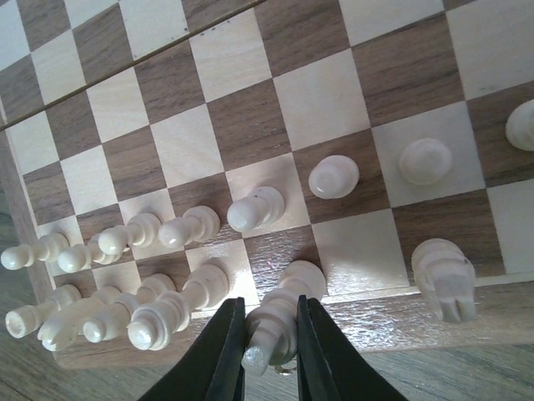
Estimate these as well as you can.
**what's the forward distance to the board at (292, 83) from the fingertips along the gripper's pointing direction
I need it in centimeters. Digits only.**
6.0

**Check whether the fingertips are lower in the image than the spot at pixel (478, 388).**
no

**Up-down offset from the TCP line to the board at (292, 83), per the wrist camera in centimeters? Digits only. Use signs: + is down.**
-5.9

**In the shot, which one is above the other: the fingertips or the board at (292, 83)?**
the board at (292, 83)

